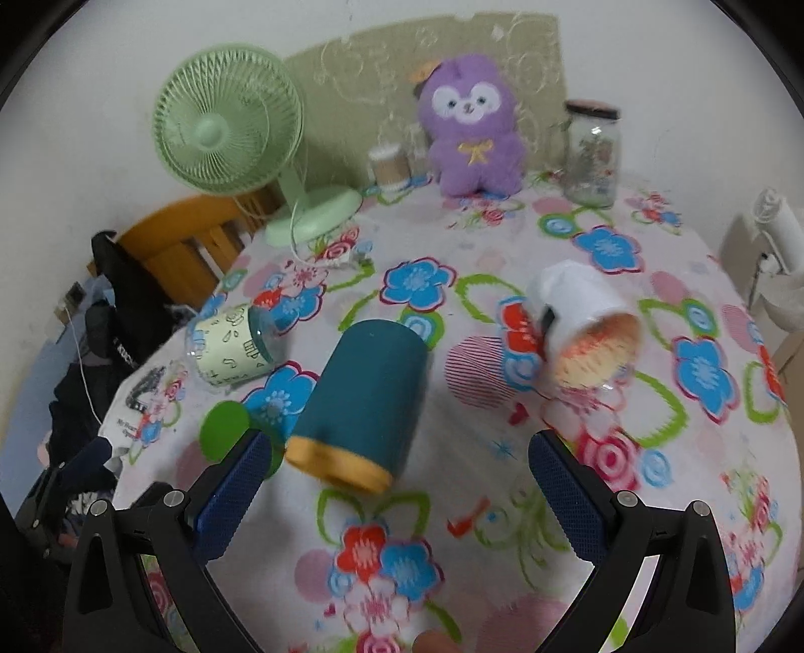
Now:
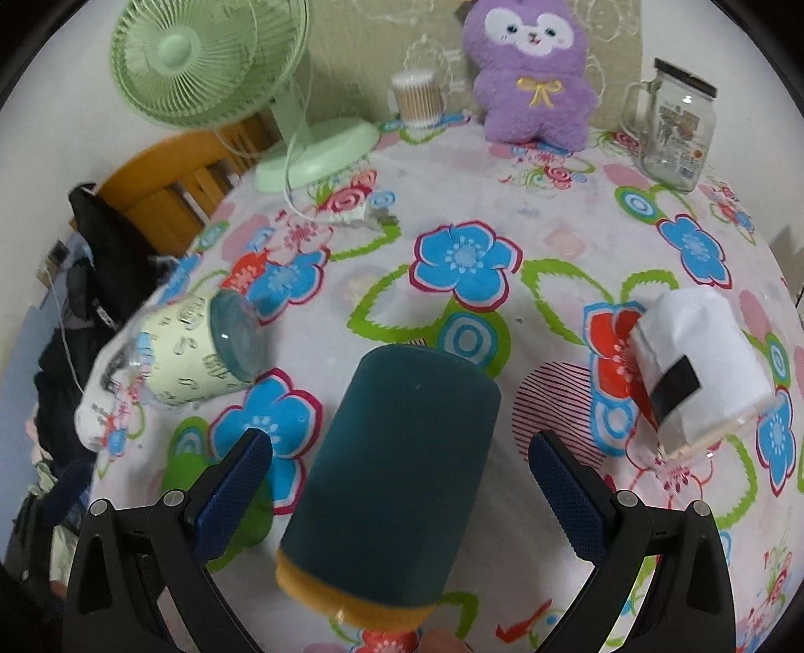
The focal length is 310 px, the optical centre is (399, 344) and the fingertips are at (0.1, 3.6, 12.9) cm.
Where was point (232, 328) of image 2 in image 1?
[262, 328]
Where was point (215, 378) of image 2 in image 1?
[250, 358]
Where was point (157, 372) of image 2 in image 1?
[207, 355]
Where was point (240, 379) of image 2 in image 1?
[267, 361]
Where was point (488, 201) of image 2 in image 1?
[437, 242]
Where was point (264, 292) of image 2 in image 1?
[280, 315]
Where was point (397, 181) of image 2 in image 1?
[374, 234]
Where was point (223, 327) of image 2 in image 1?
[257, 326]
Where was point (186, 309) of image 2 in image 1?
[231, 314]
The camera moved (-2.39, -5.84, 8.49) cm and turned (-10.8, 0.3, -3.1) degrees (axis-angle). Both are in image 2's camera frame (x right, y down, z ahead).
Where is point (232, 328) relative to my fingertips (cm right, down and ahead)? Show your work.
Match in image 1: (262, 328)
Lens distortion: large, but it has little effect on this depth
Without the rotation = (262, 328) rotated by (10.8, -0.3, 3.1) degrees = (259, 260)
Disparity in y = 260 - 328 = -68 px
Pixels from centre = 260 - 344 = -84 px
Depth = (focal length · move down - pixels from centre · move ahead) / disparity = (310 · (-5.84) - (-84) · 8.49) / (-68) = (-1810.4 - (-713.16)) / (-68) = -1097.24 / (-68) = 16.1 cm
Right of the camera ≈ -9.6 cm
Down from the camera ≈ -0.9 cm
Offset = (right, down, depth) - fingertips = (-9.6, -0.9, 16.1) - (0.1, 3.6, 12.9) = (-9.7, -4.5, 3.2) cm
Between the fingers? no
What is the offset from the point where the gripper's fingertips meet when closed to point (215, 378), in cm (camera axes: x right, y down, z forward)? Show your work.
Match in image 1: (250, 358)
Lens distortion: large, but it has little effect on this depth
Without the rotation = (250, 358) rotated by (10.8, -0.3, 3.1) degrees = (247, 291)
Disparity in y = 291 - 378 = -87 px
Pixels from centre = 291 - 344 = -53 px
Depth = (focal length · move down - pixels from centre · move ahead) / disparity = (310 · (-5.84) - (-53) · 8.49) / (-87) = (-1810.4 - (-449.97)) / (-87) = -1360.43 / (-87) = 15.6 cm
Right of the camera ≈ -10.7 cm
Down from the camera ≈ 2.0 cm
Offset = (right, down, depth) - fingertips = (-10.7, 2.0, 15.6) - (0.1, 3.6, 12.9) = (-10.8, -1.6, 2.7) cm
Between the fingers? no
